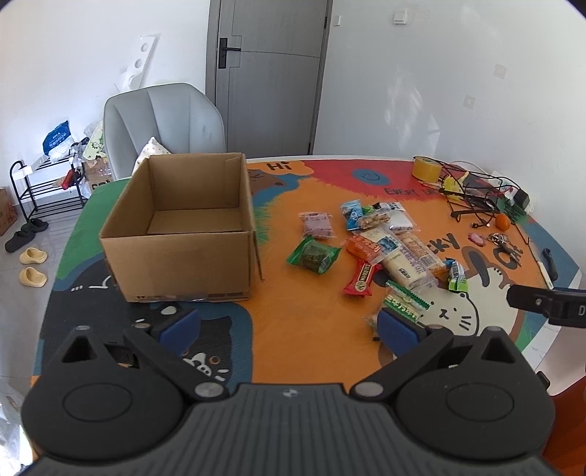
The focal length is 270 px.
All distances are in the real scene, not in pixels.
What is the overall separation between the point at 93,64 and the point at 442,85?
204.3 centimetres

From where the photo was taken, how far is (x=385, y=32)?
106.4 cm

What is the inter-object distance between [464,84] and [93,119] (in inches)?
85.21

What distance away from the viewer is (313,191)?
20.67 inches

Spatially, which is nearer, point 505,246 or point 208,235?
point 208,235

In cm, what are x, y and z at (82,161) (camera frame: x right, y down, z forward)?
(-128.7, -52.0, 128.1)

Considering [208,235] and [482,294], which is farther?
[482,294]

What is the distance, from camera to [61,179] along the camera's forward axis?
1.419 m

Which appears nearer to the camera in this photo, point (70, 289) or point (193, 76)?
point (70, 289)

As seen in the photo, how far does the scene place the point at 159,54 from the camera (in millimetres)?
1319

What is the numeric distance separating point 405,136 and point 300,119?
1.061m

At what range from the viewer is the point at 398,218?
437 millimetres

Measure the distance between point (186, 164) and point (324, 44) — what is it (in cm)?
190.9

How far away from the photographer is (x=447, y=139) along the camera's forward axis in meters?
0.935

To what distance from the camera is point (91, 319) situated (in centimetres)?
25.0

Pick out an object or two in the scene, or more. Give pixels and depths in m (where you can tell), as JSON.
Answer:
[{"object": "round table", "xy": [293, 352], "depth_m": 0.259}, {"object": "open cardboard box", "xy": [183, 234]}]

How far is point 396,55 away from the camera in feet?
3.481

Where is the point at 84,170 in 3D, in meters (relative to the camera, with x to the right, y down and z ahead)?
(-1.331, -0.482, 1.353)
